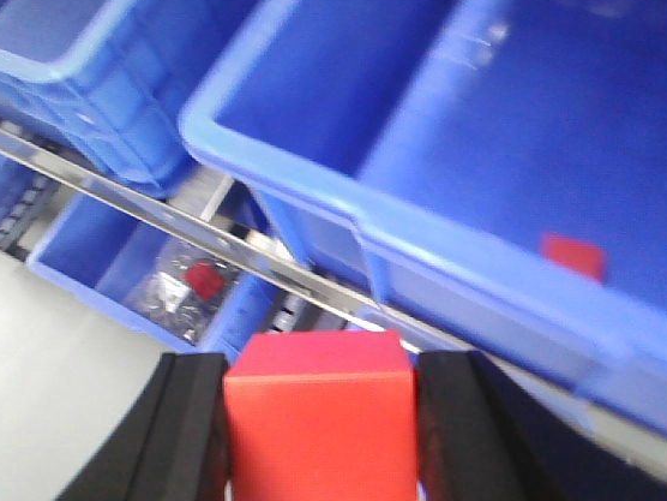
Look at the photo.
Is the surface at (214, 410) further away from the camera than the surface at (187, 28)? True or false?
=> false
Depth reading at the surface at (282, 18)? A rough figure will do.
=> 13 inches
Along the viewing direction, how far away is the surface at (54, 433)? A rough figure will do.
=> 48 inches
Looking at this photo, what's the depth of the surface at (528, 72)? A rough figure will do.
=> 20 inches
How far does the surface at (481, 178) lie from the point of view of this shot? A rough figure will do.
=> 18 inches
